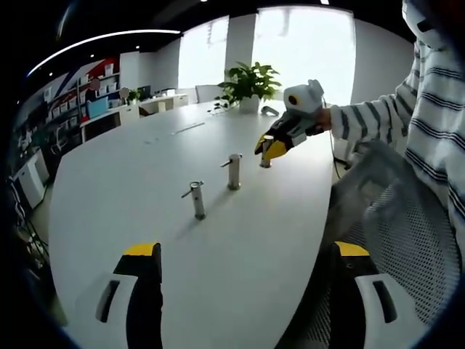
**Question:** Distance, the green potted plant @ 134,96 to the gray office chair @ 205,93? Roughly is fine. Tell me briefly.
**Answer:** Straight line: 76 inches.

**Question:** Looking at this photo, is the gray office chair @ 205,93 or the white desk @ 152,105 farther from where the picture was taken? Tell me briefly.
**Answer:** The white desk.

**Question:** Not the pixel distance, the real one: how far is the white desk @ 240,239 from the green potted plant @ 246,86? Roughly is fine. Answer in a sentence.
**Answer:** It comes to 36 inches.

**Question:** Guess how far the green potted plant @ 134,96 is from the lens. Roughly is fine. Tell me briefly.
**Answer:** Approximately 86 inches.

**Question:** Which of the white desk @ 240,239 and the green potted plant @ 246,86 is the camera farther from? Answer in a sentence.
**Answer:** The green potted plant is more distant.

